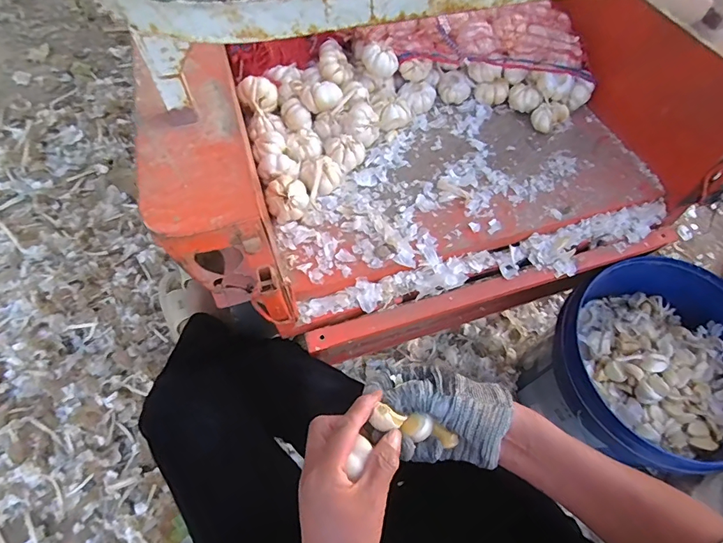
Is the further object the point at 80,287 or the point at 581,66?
the point at 80,287

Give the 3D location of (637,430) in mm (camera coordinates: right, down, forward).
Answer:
(405, 232, 590)

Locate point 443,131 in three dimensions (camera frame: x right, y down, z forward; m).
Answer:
(0.144, -0.241, 0.723)

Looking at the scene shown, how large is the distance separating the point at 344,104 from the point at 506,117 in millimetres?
292

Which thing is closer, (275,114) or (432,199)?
(432,199)

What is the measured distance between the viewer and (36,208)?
1155 millimetres

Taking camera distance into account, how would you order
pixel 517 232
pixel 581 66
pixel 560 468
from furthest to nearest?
pixel 581 66, pixel 517 232, pixel 560 468

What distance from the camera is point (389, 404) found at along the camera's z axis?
346 millimetres

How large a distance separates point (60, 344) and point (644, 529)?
1078 mm

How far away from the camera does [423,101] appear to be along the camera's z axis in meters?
0.72

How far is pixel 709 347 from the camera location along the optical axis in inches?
24.93

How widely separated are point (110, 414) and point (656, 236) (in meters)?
1.04

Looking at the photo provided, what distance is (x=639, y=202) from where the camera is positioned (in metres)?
0.63

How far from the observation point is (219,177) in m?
0.40

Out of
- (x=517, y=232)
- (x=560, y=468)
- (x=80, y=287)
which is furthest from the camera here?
(x=80, y=287)

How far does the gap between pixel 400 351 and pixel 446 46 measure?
596 millimetres

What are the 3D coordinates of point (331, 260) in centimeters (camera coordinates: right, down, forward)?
(-3.7, -1.5, 57.4)

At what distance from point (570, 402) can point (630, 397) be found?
91 millimetres

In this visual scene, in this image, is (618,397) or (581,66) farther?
(581,66)

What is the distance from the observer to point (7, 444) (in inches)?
34.36

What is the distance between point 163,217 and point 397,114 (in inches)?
17.26

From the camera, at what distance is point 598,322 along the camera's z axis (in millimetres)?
698

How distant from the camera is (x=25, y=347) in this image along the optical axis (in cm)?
93.2
